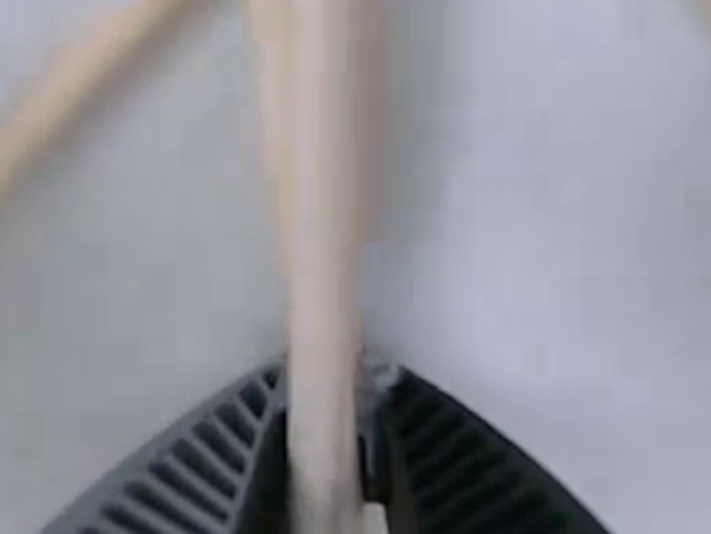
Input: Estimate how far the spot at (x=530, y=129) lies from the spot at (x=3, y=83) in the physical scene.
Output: 2.4 inches.
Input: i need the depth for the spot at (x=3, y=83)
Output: 4.2 inches.
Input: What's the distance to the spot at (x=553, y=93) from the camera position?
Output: 4.5 inches.
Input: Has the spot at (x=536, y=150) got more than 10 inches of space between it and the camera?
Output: No.
